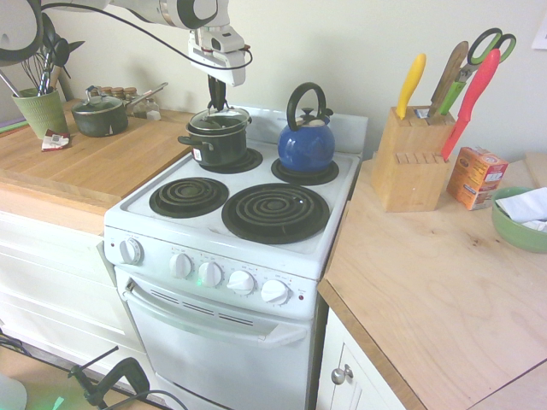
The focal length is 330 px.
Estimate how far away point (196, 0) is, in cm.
63.7
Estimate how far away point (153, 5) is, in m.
0.658
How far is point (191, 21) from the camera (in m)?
0.657
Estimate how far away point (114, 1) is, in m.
0.625
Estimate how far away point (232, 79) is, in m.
0.773
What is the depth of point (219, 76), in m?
0.811
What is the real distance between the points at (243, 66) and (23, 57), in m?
0.475
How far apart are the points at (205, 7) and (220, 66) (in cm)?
14.2
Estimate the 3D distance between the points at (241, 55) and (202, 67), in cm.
13.7
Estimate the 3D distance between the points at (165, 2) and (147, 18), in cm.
8.1
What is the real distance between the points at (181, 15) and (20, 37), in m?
0.352
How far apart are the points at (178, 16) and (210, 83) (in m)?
0.226
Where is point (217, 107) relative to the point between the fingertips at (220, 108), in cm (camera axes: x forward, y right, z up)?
-1.6, -0.4, 0.0
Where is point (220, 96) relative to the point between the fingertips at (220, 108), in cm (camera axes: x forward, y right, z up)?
-4.0, 0.6, 2.0
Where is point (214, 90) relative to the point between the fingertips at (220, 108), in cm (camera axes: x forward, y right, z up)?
-3.9, -0.9, 3.6
